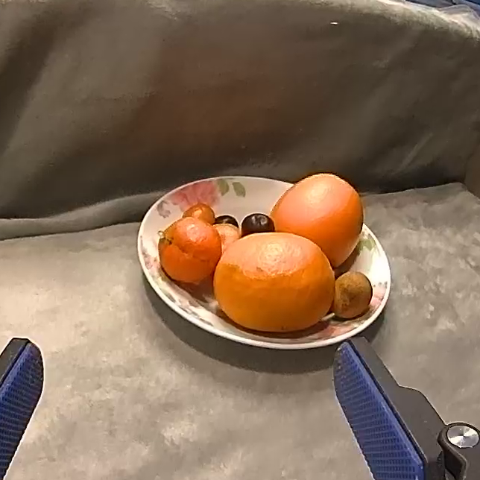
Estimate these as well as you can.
1. With pixel columns counted from the left edge, is the centre column minus the brownish round fruit at x=352, y=290's column negative or positive?
negative
2. Drawing a vertical divider line midway between the brownish round fruit at x=352, y=290 and the big orange at x=273, y=283, which side of it is the big orange at x=273, y=283 on, right or left?
left
